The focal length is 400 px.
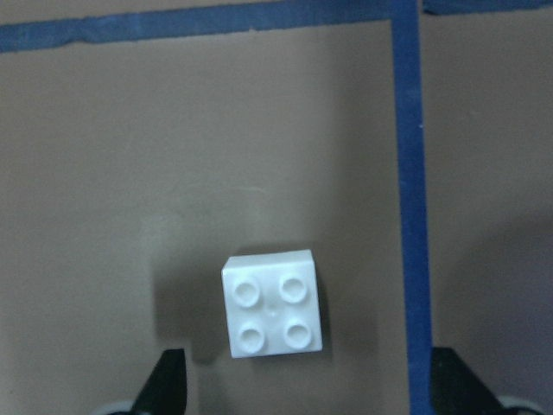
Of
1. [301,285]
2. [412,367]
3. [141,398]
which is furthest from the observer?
[412,367]

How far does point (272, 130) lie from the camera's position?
6.07 inches

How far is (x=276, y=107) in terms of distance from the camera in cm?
15.3

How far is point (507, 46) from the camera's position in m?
0.15

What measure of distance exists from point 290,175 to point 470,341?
97 millimetres

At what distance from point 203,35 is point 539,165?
0.14 m

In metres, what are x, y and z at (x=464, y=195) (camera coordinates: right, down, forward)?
(0.072, -0.005, 0.155)

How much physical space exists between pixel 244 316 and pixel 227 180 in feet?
0.17

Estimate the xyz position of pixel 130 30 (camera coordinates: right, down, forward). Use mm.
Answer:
(-56, -68, 152)

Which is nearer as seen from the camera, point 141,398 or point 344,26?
point 141,398

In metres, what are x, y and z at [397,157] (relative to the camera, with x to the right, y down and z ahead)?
(0.045, -0.020, 0.154)

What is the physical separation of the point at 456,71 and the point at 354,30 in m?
0.04

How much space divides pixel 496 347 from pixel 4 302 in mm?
199

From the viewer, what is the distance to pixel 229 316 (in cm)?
14.1

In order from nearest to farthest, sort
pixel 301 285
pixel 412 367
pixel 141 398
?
1. pixel 141 398
2. pixel 301 285
3. pixel 412 367

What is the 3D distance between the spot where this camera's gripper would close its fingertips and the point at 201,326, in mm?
45

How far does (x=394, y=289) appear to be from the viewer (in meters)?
0.16

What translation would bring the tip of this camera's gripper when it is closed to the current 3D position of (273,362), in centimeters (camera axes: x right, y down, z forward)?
(-1.5, 0.5, 0.3)

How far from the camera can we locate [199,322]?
162 mm

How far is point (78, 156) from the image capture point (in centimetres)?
15.6

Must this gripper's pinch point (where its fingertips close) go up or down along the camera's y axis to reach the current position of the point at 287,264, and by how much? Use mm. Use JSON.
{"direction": "up", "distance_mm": 38}

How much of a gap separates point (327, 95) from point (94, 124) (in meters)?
0.09

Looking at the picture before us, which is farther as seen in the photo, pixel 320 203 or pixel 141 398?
pixel 320 203

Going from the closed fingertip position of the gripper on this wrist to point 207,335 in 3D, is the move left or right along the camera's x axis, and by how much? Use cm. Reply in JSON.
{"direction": "left", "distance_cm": 4.1}

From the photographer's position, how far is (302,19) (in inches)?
5.91

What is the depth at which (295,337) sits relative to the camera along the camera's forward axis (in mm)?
141
